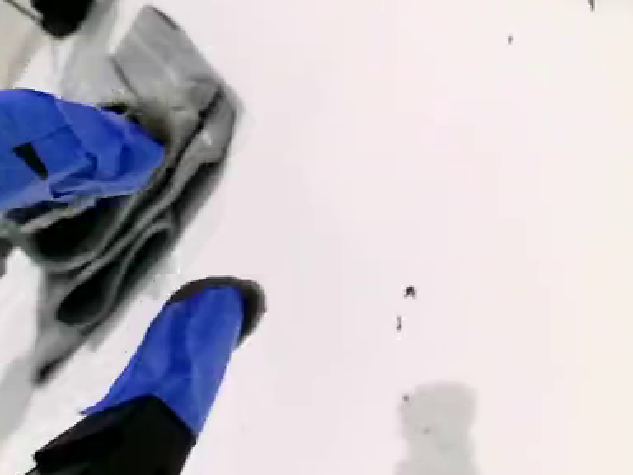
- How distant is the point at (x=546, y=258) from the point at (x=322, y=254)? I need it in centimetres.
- About 7.6 cm
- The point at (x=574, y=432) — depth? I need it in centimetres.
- About 15.0 cm
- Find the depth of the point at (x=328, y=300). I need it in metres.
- About 0.216 m
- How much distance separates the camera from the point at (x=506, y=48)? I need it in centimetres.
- About 19.7 cm
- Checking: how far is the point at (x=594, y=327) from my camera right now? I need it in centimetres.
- About 15.4 cm
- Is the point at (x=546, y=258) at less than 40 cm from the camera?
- Yes
